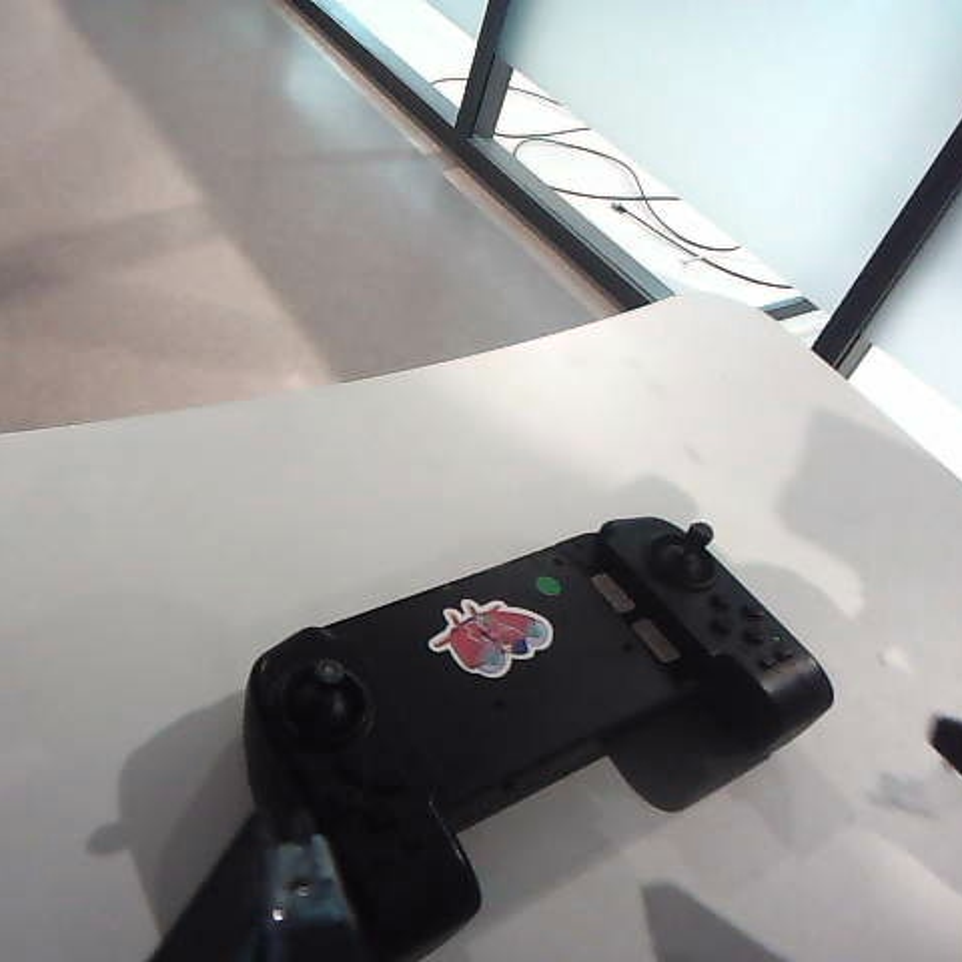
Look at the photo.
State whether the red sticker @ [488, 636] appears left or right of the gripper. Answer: right
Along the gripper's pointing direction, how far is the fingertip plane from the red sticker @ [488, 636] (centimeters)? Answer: 21.5
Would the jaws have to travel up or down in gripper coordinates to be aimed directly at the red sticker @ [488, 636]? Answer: down
